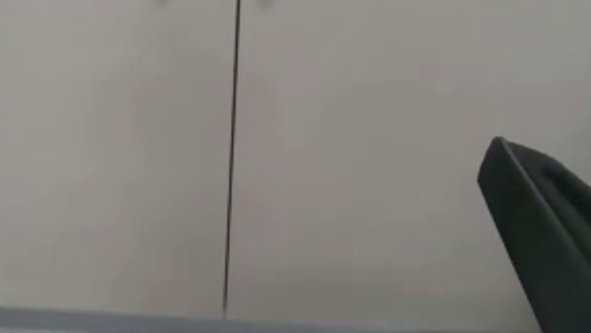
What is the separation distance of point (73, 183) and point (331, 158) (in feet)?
0.83

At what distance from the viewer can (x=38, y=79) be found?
22.33 inches

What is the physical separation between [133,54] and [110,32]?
2.8 centimetres

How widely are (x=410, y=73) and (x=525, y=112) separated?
111 millimetres

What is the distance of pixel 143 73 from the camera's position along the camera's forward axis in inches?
22.47

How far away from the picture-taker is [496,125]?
625 mm

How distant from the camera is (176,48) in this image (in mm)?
558

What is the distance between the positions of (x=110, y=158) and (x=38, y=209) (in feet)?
0.36

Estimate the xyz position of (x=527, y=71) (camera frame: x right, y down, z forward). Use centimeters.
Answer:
(18.7, -7.7, 58.9)

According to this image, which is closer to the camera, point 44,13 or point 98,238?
point 44,13

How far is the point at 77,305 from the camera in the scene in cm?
76.0

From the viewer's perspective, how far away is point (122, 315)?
0.85 meters

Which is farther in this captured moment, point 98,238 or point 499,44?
point 98,238

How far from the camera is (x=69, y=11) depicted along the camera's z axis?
52.8cm

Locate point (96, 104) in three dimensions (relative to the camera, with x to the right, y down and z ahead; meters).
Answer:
(-0.182, -0.056, 0.587)

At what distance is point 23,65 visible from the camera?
0.56 metres

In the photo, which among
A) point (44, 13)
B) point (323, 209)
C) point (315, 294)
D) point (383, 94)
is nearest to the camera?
point (44, 13)

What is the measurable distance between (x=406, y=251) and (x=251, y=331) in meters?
0.27

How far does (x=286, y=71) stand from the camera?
0.58 metres

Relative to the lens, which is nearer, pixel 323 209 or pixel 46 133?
pixel 46 133

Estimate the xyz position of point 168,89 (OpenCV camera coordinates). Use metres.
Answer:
(-0.114, -0.067, 0.583)

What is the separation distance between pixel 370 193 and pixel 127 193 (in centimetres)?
24.2

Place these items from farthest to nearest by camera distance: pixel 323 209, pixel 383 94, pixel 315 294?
pixel 315 294 > pixel 323 209 > pixel 383 94
